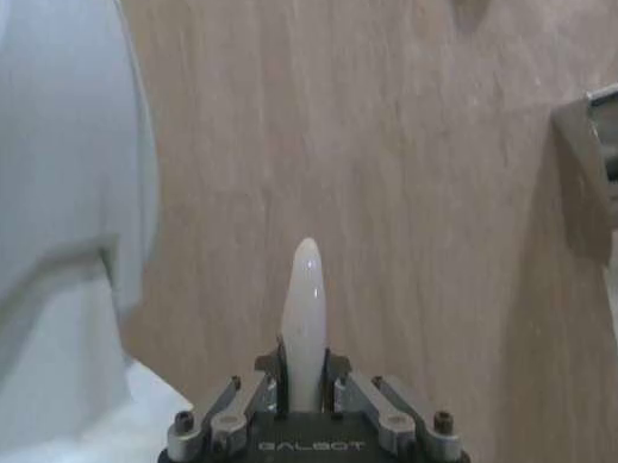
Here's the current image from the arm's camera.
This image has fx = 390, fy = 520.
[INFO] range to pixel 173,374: 21.1 inches
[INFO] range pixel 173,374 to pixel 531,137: 19.6 inches
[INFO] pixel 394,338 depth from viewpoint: 18.3 inches
